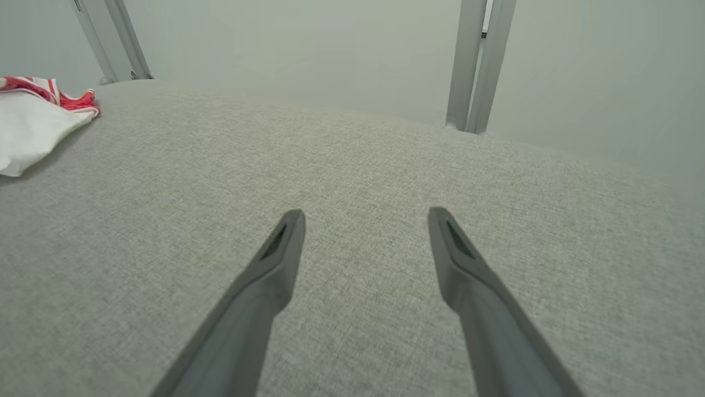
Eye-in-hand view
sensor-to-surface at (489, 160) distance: 229 millimeters
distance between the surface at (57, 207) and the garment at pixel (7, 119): 134 millimeters
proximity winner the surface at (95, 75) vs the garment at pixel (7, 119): The garment at pixel (7, 119)
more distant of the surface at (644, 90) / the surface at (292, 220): The surface at (644, 90)
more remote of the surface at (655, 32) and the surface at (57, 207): The surface at (655, 32)
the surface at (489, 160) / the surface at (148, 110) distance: 342 millimeters
